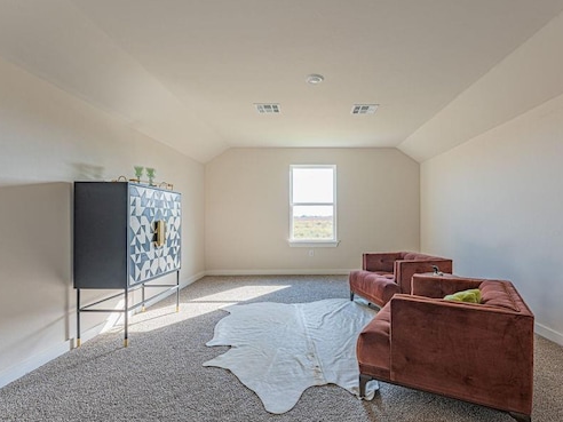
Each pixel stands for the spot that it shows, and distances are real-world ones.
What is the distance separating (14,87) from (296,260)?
467 cm

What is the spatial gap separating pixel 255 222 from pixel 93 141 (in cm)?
331

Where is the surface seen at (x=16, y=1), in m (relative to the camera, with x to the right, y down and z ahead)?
(-1.58, -1.26, 2.03)

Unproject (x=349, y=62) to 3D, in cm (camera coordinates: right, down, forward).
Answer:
(63, -135, 270)

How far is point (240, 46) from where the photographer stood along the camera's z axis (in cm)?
254

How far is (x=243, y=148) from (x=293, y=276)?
9.02ft

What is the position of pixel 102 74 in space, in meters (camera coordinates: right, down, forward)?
(-1.57, -1.21, 2.90)

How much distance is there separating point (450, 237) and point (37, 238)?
5.22m

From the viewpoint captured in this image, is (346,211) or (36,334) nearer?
(36,334)

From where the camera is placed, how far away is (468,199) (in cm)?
419

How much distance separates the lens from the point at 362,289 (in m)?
3.81

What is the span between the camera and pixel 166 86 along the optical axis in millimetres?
3395

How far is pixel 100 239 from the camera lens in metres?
2.98

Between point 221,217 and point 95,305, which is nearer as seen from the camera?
point 95,305

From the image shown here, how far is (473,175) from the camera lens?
4.08 m

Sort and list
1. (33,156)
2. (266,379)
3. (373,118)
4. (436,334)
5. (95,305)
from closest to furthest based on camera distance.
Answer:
(436,334) < (266,379) < (33,156) < (95,305) < (373,118)

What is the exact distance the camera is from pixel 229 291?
4893 millimetres

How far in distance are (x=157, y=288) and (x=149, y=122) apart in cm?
229

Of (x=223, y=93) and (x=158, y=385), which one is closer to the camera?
(x=158, y=385)

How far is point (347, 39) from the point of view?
2361 millimetres

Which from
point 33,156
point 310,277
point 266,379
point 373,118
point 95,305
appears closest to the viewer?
point 266,379

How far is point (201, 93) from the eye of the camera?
3526 mm

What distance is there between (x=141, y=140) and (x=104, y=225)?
1.57m
